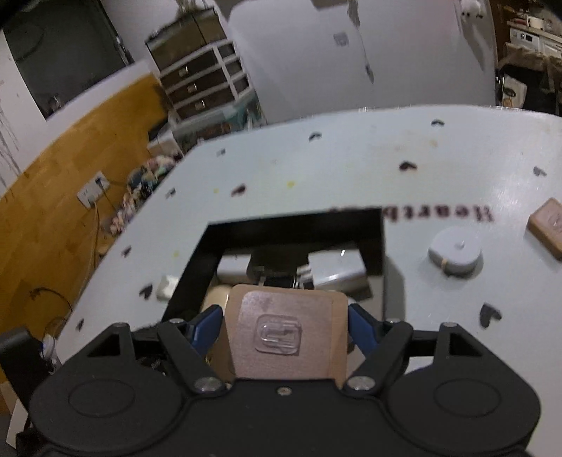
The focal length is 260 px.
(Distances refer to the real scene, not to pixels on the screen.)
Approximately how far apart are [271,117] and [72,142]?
989mm

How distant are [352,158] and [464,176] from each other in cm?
19.1

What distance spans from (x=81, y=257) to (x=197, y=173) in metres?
0.78

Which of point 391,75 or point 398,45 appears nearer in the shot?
point 398,45

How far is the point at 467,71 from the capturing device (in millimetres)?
715

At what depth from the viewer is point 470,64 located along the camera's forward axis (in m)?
0.69

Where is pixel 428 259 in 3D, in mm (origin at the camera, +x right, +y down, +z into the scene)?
(151, 17, 251)

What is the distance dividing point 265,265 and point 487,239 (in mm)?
266

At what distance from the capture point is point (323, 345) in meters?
0.11

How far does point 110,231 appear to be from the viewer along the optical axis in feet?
3.26

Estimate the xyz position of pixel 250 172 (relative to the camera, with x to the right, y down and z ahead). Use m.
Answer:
(-0.071, -0.143, 0.505)

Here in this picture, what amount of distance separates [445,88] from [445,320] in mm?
1100

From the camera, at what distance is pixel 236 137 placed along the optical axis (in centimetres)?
67.3

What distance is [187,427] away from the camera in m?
0.04

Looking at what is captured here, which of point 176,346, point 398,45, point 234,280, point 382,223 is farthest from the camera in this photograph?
point 398,45

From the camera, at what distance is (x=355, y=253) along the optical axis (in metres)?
0.25

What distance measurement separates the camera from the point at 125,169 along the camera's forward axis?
1086 millimetres

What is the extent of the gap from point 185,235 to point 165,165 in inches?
32.63

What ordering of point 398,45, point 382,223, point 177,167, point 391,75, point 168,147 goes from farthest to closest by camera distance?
point 168,147
point 391,75
point 398,45
point 177,167
point 382,223

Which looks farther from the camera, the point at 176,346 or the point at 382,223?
the point at 382,223

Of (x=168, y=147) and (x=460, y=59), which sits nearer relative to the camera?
(x=460, y=59)

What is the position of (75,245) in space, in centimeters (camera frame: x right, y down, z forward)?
(-92.0, 0.7, 86.4)

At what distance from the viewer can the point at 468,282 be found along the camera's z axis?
0.22 meters
